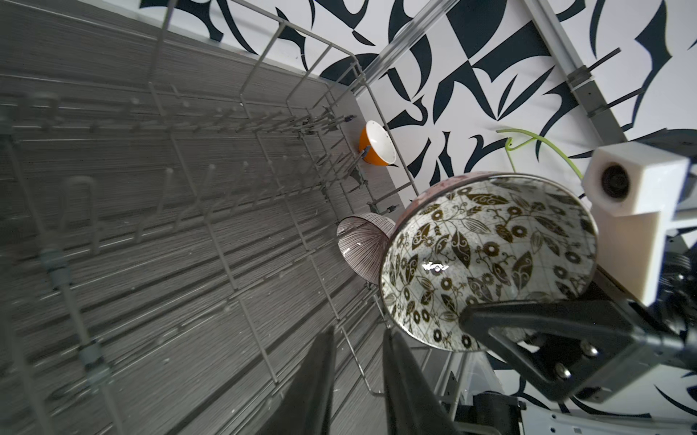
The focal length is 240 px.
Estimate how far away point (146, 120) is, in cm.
28.8
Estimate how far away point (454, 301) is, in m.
0.183
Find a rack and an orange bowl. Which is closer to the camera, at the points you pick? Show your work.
Rack: pixel (303, 171), depth ≈ 45.3 cm
Orange bowl: pixel (381, 156), depth ≈ 61.4 cm
Comparison: 45.3 < 61.4
Answer: rack
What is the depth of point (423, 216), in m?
0.171
